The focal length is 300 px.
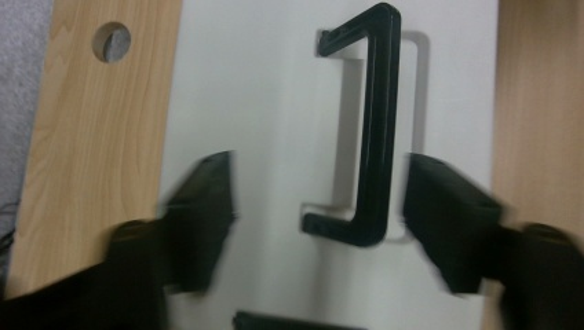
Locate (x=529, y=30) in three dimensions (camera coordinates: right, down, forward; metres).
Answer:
(0.226, -0.128, 0.282)

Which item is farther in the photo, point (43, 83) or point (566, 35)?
point (43, 83)

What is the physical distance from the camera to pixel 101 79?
1.140 feet

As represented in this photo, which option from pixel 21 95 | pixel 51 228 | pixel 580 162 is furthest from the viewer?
pixel 21 95

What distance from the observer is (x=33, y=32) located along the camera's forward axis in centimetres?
108.2

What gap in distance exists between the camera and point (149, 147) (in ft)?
1.089

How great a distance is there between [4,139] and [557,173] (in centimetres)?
151.0

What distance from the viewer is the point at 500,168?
279 mm

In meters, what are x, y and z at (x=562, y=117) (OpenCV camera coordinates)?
(0.250, -0.044, 0.275)

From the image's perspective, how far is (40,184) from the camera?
13.73 inches

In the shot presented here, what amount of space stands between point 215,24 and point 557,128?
0.356m

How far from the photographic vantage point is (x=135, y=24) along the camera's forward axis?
0.346 metres

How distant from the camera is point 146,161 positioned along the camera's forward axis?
332mm

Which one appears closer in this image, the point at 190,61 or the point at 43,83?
the point at 190,61

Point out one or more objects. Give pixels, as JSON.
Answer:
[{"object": "black lid handle", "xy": [375, 129]}]

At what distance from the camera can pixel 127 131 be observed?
0.338 metres

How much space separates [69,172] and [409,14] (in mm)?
407

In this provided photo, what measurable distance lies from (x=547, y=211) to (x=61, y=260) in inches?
19.96
